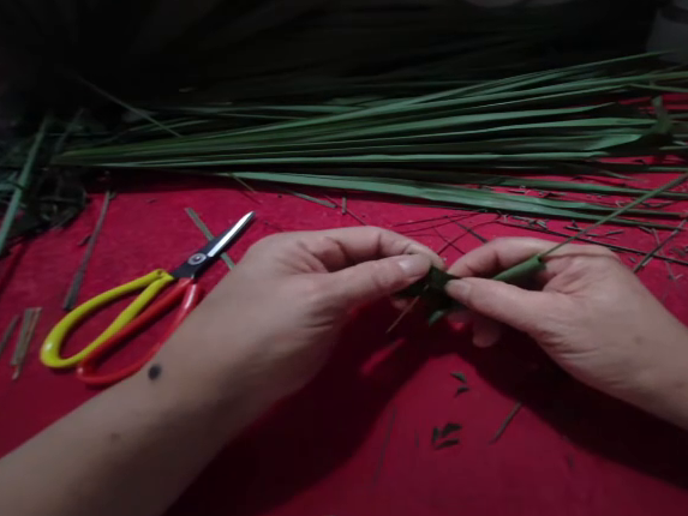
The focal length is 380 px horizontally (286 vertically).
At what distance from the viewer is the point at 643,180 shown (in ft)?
0.75

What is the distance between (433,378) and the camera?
0.715ft

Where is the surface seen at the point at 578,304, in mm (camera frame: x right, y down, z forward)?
(89, 26, 134)

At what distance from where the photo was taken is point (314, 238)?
0.18 meters

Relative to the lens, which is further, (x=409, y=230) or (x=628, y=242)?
(x=409, y=230)

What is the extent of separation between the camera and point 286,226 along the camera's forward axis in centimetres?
33.2

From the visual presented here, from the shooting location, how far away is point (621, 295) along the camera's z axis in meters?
0.13

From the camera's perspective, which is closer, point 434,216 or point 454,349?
point 454,349

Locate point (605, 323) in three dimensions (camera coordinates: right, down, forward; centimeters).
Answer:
(9.5, 3.4, 12.6)

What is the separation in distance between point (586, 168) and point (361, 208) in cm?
18.4

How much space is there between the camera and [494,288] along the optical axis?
0.16 metres

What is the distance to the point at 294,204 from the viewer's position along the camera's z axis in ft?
1.13

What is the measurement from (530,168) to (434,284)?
0.545 ft

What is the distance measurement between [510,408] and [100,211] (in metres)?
0.41

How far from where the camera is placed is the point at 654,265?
0.20 meters

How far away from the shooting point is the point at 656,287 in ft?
0.63

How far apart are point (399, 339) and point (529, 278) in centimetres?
10.5

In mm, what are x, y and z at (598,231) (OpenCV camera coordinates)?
(169, -21, 223)

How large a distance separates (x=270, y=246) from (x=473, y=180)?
0.601ft

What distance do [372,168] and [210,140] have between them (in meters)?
0.16

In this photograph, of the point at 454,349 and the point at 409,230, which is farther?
the point at 409,230
